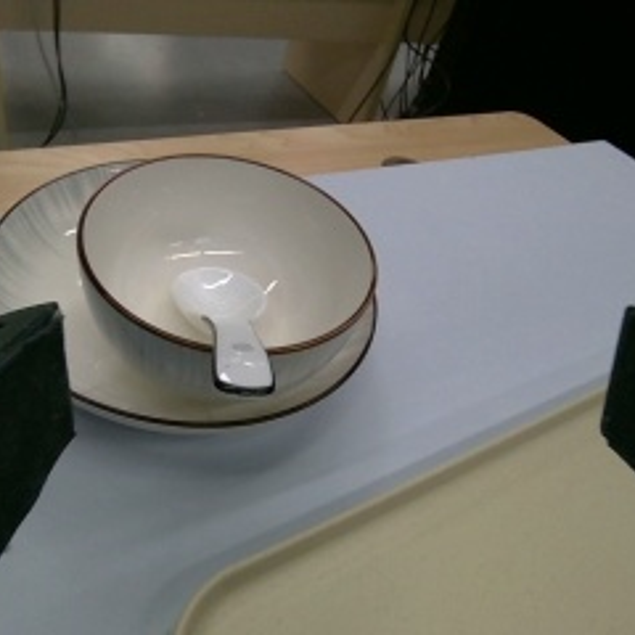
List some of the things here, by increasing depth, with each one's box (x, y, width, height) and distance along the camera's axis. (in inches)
1. white bowl: [77, 156, 299, 241], 9.9 in
2. white spoon: [172, 267, 103, 130], 9.9 in

